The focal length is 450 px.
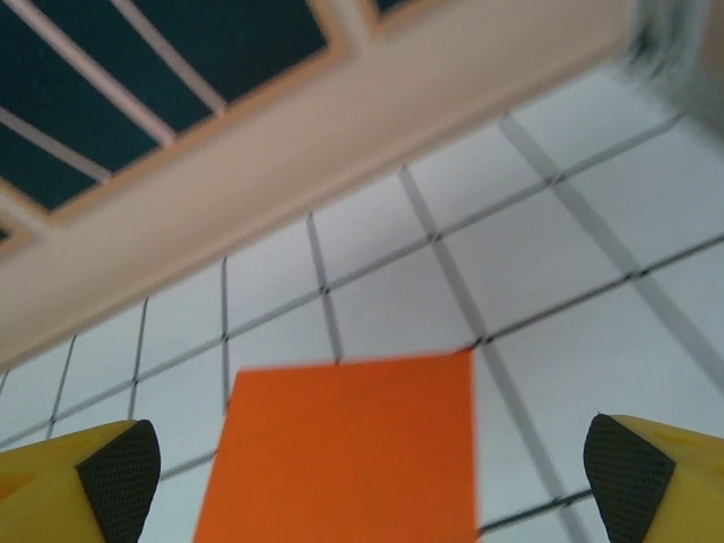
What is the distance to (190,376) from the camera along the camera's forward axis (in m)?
0.383

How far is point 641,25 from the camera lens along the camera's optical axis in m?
0.396

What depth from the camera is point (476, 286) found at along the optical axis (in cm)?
31.5

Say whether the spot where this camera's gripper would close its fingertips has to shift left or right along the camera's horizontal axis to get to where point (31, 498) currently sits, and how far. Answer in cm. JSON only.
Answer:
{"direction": "left", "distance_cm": 4.9}

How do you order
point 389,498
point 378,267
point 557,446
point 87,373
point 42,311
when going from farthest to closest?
point 42,311
point 87,373
point 378,267
point 389,498
point 557,446

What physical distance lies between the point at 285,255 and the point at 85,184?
0.634 ft

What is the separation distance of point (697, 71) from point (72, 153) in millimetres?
512

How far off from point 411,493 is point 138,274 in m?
0.378

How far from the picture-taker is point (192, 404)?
1.191 ft

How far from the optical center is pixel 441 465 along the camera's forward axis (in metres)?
0.258

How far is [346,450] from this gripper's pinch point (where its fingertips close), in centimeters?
20.9

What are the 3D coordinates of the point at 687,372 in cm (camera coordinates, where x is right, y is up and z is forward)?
(17.1, -5.1, 23.3)

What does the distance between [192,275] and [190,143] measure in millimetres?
135

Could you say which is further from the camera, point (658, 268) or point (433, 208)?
point (433, 208)

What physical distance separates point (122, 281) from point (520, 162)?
423 millimetres

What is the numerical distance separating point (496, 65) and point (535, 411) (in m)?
0.311

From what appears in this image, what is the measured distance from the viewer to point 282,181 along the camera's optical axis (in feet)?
1.460

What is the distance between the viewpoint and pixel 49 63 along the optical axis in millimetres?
332

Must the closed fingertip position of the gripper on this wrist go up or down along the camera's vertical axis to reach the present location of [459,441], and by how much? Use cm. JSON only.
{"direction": "down", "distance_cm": 6.3}

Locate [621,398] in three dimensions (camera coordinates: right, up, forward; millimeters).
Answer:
(140, -66, 239)

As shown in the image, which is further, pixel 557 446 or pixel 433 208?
pixel 433 208

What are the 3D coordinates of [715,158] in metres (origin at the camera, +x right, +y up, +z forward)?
(0.235, 0.078, 0.294)

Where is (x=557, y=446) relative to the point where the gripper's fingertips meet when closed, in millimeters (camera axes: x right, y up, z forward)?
(103, -57, 146)

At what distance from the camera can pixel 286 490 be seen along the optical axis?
0.946 ft

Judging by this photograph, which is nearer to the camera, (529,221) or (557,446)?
(557,446)

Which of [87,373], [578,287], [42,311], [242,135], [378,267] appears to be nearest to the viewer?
[578,287]

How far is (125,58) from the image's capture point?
340mm
